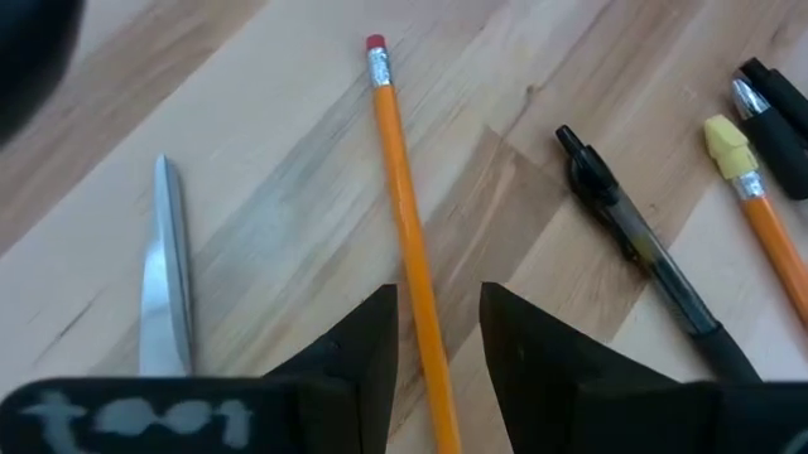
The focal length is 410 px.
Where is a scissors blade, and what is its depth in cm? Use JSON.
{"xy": [167, 338], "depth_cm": 12.0}
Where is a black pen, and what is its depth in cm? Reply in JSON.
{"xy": [596, 187], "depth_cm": 14.4}
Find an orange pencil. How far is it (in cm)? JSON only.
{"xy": [392, 131], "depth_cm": 13.8}
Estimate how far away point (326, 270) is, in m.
0.132
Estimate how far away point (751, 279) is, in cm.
15.5
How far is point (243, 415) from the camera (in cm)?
3.6
